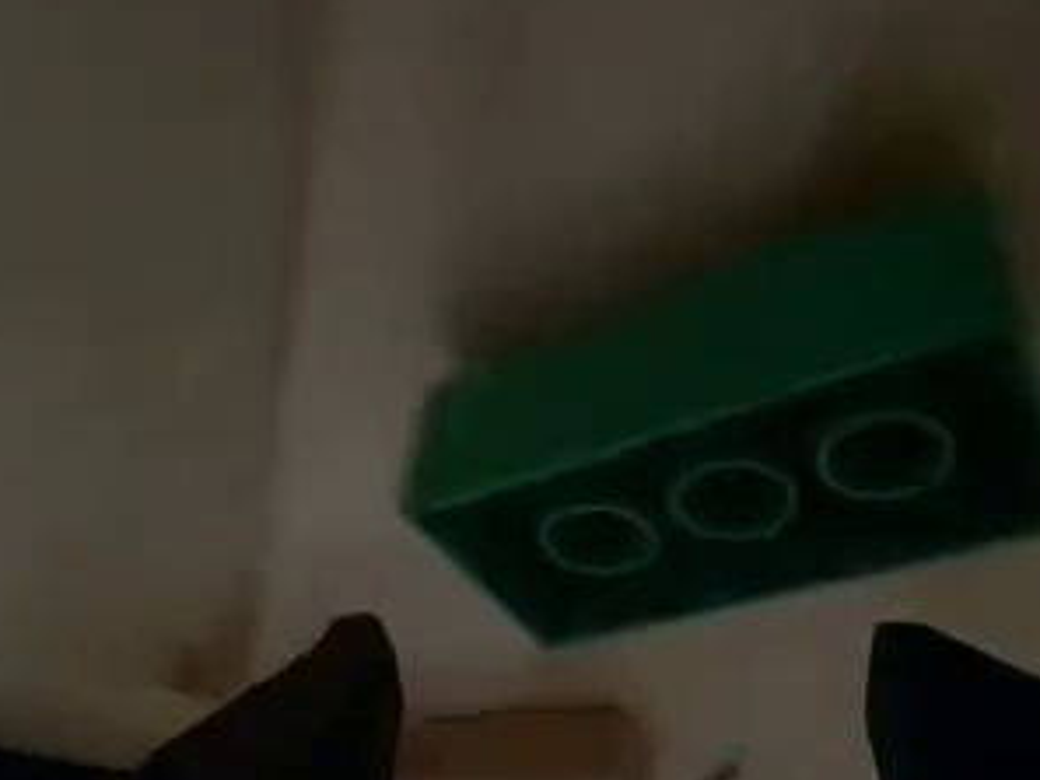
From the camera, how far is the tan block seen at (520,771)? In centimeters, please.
Roughly 20.2 cm

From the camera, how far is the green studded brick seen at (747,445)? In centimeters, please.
Roughly 11.4 cm

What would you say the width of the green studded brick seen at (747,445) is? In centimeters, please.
Roughly 3.6 cm

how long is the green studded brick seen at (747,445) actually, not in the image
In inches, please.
Roughly 2.5 in

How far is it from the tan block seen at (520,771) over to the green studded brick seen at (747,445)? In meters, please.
Roughly 0.107 m

